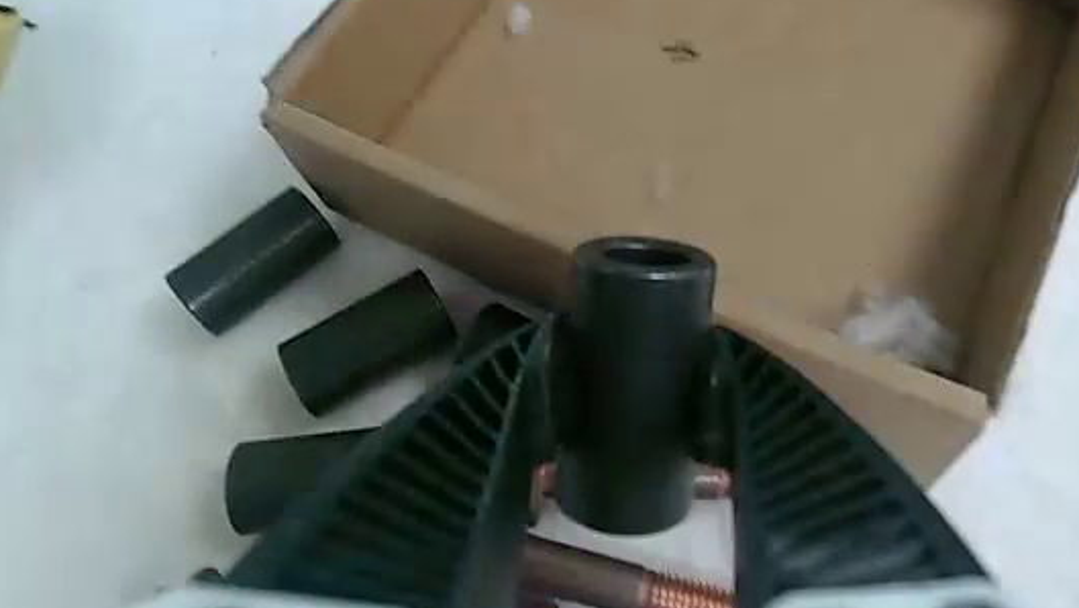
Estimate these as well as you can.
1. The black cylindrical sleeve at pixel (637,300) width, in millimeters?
Approx. 21 mm
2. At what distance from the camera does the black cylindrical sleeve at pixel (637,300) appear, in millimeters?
Approx. 119 mm
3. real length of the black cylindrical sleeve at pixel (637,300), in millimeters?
Approx. 42 mm
